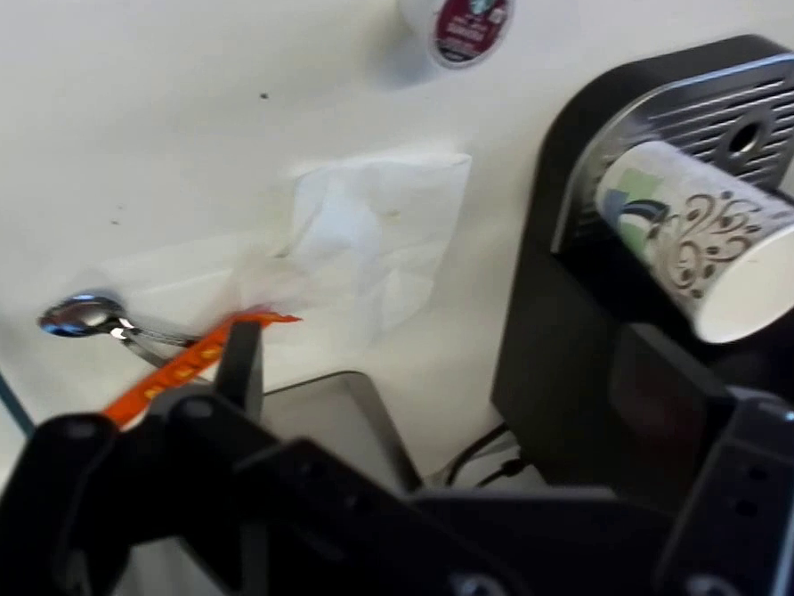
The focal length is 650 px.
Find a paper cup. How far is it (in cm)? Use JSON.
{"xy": [737, 251], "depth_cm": 34.5}
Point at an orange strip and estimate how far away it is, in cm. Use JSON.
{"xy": [198, 356], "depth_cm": 45.7}
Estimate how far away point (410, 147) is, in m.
0.417
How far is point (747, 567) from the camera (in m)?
0.072
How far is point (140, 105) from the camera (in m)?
0.341
